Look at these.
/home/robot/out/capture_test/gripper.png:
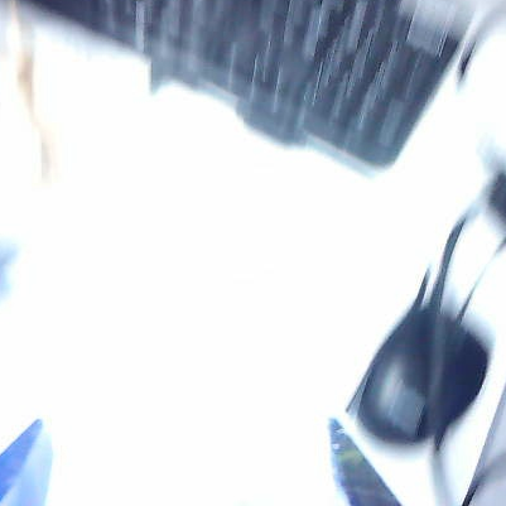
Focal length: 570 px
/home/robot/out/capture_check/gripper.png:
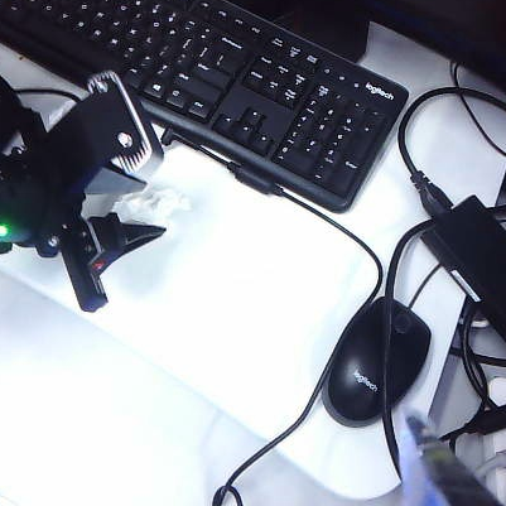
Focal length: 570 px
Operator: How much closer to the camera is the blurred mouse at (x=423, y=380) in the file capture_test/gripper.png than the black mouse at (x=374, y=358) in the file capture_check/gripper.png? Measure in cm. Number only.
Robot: 10.5
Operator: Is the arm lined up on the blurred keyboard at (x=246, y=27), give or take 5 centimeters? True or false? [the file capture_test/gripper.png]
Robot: True.
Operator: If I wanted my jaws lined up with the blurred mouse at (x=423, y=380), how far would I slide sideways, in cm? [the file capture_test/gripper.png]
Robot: 11.0 to the right
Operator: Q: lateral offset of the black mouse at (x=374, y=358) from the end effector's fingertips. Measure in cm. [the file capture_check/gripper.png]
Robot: 10.4 to the right
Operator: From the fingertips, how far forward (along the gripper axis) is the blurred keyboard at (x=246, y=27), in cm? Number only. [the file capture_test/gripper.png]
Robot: 36.6
